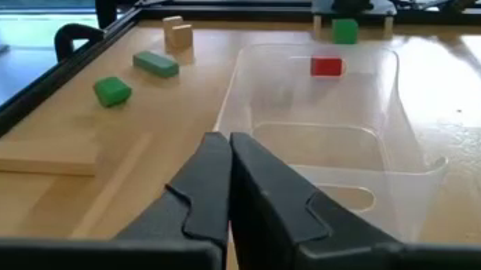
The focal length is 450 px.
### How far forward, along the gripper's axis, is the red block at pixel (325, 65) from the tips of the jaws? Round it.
about 30 centimetres

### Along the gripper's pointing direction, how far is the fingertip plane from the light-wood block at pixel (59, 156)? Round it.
about 26 centimetres

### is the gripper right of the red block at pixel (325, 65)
no

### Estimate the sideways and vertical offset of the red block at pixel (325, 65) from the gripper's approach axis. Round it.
right: 12 centimetres and down: 8 centimetres

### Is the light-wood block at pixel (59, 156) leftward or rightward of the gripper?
left

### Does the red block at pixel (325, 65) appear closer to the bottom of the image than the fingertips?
no

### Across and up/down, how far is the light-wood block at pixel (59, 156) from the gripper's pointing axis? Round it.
left: 13 centimetres and down: 15 centimetres

